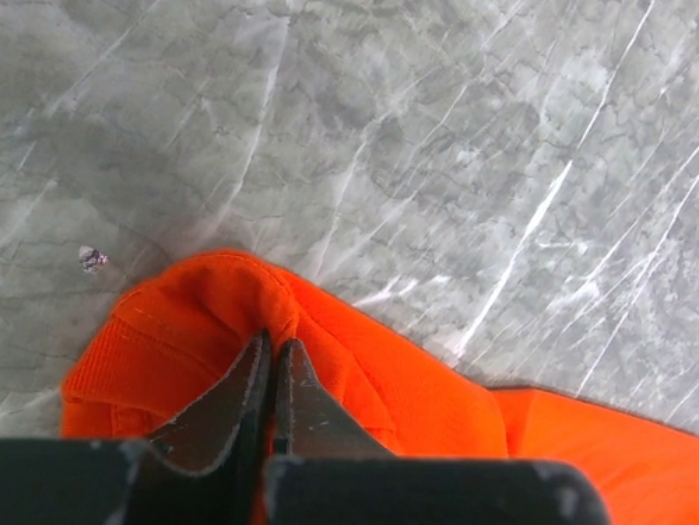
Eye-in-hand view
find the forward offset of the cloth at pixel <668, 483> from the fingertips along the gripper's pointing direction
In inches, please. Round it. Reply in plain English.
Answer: Still 3 inches.
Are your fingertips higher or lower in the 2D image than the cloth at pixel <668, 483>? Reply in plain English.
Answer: In the 2D image, the fingertips appear higher than the cloth at pixel <668, 483>.
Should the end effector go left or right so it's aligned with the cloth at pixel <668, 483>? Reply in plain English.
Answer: Hmm, right.
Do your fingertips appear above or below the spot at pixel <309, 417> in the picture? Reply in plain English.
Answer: The fingertips appear above the spot at pixel <309, 417> in the picture.
